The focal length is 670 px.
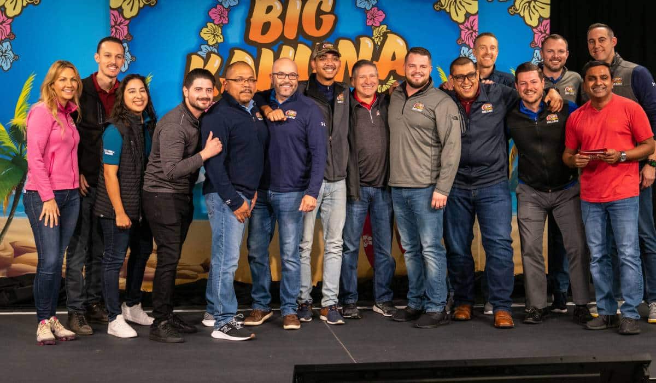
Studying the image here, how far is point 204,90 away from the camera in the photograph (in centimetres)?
400

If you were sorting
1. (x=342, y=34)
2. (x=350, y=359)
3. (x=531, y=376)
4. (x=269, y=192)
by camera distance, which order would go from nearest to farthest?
1. (x=531, y=376)
2. (x=350, y=359)
3. (x=269, y=192)
4. (x=342, y=34)

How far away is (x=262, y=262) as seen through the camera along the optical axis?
14.5ft

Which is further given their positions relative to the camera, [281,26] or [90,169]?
[281,26]

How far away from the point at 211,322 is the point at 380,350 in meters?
1.25

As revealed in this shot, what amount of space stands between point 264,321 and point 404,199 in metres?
1.26

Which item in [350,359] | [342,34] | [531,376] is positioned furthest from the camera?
[342,34]

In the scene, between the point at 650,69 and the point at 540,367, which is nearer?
the point at 540,367

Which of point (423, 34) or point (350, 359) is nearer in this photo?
point (350, 359)

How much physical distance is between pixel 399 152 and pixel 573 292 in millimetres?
1492

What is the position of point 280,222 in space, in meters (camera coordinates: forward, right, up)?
(4.34, -0.31, -0.20)

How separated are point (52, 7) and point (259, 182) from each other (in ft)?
7.69

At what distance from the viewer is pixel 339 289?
4.73 metres

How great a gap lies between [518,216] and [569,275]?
52 cm

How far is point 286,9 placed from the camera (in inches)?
213

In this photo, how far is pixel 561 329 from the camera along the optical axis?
4289 mm

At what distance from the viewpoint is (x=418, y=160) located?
4379mm

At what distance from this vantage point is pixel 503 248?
4.43 m

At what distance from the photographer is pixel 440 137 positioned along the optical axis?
4320mm

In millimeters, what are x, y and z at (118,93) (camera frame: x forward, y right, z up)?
(4051, -1268, 590)

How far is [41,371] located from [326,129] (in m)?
2.17

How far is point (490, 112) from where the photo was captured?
4379 mm

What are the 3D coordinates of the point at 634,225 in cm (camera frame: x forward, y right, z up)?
(413, 189, -21)
